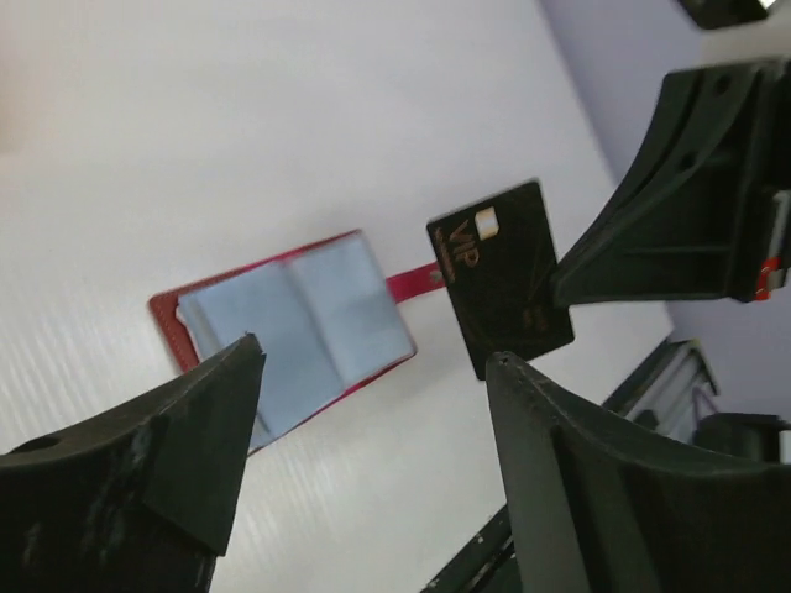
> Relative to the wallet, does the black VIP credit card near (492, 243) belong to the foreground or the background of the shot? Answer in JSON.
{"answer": "the foreground"}
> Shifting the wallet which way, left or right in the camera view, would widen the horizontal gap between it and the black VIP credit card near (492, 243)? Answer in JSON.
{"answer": "left"}
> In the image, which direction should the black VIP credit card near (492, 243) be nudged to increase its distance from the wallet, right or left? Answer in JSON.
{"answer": "right"}
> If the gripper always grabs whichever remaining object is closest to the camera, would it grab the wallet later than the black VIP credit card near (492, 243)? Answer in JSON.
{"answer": "yes"}
